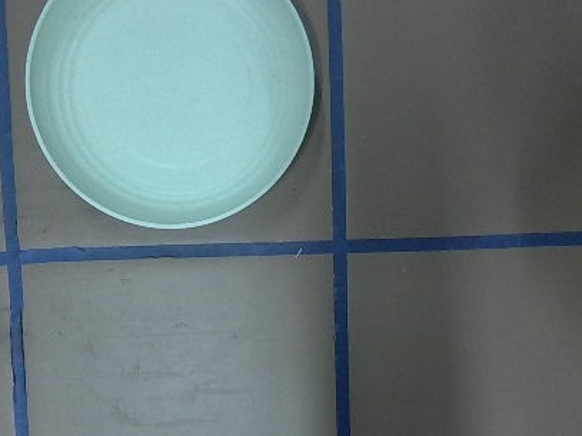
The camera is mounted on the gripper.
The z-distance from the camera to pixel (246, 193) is 0.468 m.
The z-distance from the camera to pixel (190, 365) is 0.490 m.
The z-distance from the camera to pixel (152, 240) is 0.487 m.
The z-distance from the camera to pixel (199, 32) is 0.480 m.
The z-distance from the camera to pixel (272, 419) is 0.492 m.
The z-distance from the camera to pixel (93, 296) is 0.488 m.
